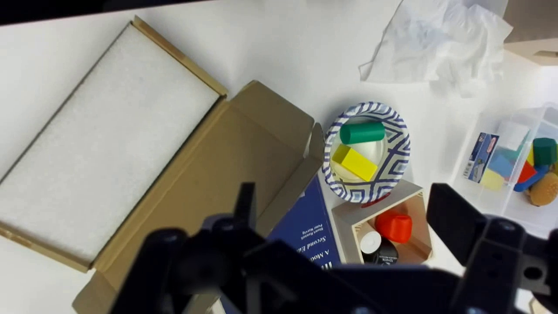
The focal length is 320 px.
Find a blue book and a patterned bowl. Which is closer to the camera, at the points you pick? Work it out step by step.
Blue book: pixel (303, 229), depth ≈ 45.7 cm
Patterned bowl: pixel (388, 151), depth ≈ 51.4 cm
Comparison: 45.7 < 51.4
Closer: blue book
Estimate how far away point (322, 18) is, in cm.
44.5
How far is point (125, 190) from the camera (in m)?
0.394
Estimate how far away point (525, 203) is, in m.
0.671
